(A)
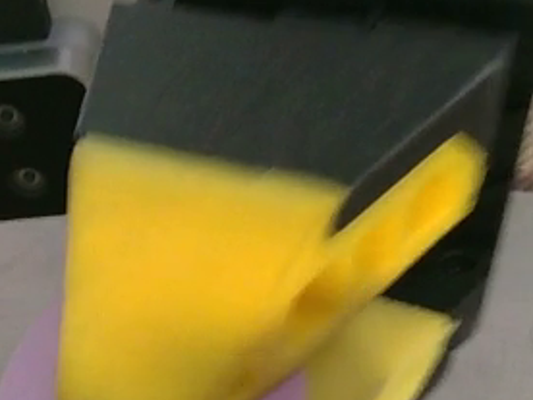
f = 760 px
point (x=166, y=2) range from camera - 11.9cm
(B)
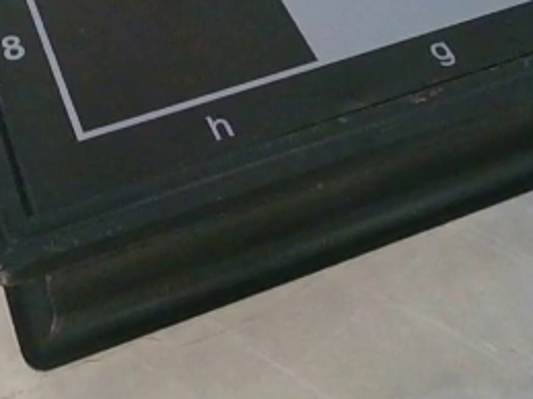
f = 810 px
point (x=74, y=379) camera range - 14.3cm
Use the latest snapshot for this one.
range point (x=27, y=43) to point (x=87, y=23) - 1.0cm
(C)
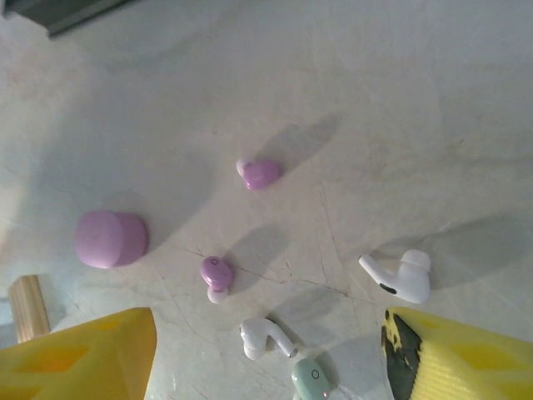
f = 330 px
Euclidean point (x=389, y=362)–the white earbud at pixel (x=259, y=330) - 10.3cm
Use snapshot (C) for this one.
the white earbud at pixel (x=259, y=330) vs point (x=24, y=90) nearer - The white earbud at pixel (x=259, y=330)
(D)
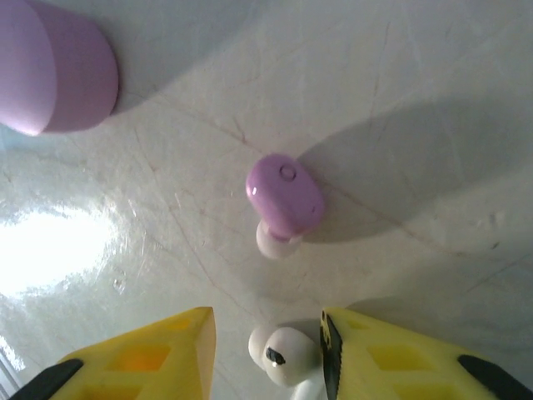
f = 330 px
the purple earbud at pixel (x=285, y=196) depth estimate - 7.6cm
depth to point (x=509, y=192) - 6.5cm
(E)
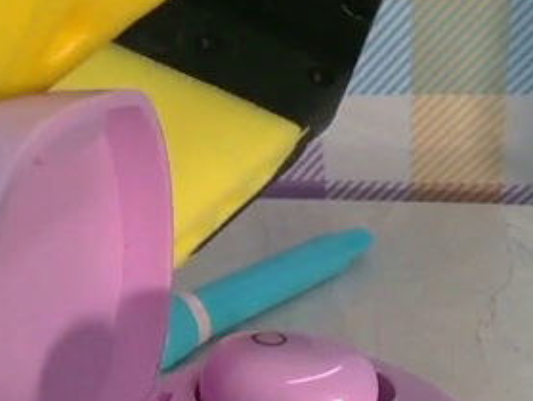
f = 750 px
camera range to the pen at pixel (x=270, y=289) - 51.7cm
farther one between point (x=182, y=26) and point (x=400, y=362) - Point (x=400, y=362)
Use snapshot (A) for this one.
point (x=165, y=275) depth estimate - 8.5cm
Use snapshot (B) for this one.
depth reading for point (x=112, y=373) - 14.5cm
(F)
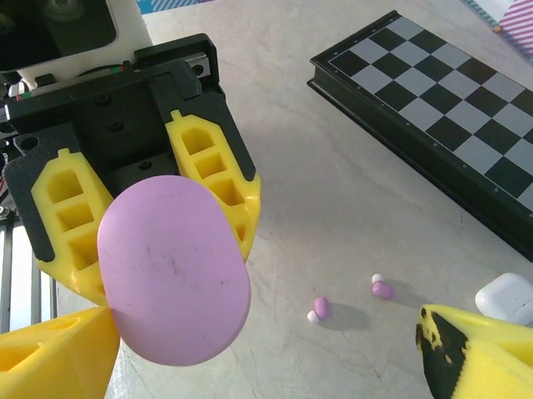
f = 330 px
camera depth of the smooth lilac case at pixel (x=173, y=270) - 9.1cm
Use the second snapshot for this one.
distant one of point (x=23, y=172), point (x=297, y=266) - Point (x=297, y=266)
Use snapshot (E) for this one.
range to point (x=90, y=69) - 16.1cm
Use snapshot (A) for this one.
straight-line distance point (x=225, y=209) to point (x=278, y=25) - 3.3cm
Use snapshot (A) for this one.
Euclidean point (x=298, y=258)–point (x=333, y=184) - 0.9cm
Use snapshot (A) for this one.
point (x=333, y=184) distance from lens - 8.4cm
